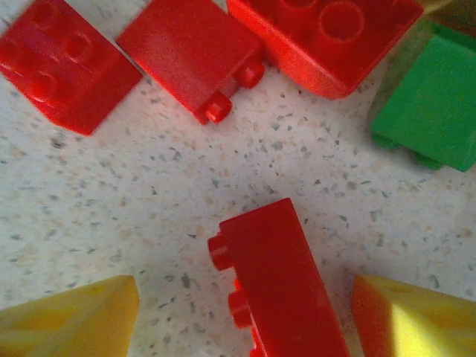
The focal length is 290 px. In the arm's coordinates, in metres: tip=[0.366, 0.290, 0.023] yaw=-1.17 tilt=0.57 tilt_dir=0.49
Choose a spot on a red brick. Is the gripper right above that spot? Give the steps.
Red brick: pixel (280, 282)
Going straight down, the gripper lands at: (243, 289)
Gap right in the picture ≈ 0.010 m
Gap up in the picture ≈ 0.008 m
Picture right, in the arm's axes = (cos(yaw), sin(yaw)) = (cos(-1.17), sin(-1.17)) = (0.390, -0.921)
Picture up, in the arm's axes = (-sin(yaw), cos(yaw)) = (0.921, 0.390)
Move = gap right × picture right + gap up × picture up = 0.010 × (0.390, -0.921) + 0.008 × (0.921, 0.390) = (0.011, -0.006) m
Target = tip + move = (0.366, 0.290) + (0.011, -0.006) = (0.377, 0.284) m
Distance to move = √(0.011² + (-0.006)²) = 0.013 m
Lined up (within 0.02 m)? 0.013 < 0.02, so yes
